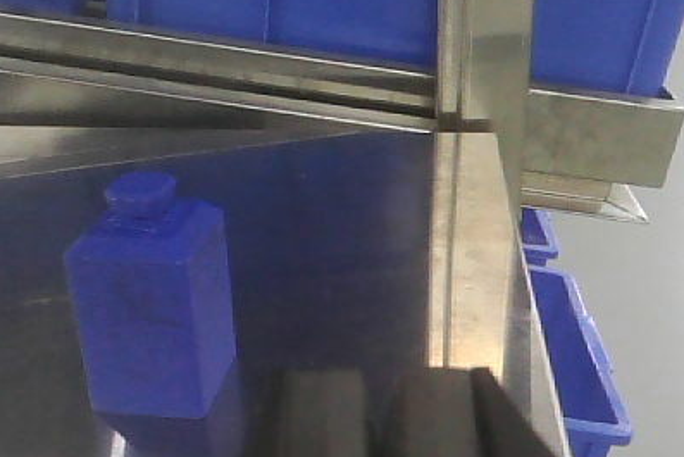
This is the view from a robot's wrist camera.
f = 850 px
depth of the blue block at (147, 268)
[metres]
Roughly 0.293 m.
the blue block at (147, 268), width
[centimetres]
5.5 cm
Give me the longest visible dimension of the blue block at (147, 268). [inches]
Looks like 3.6 in.
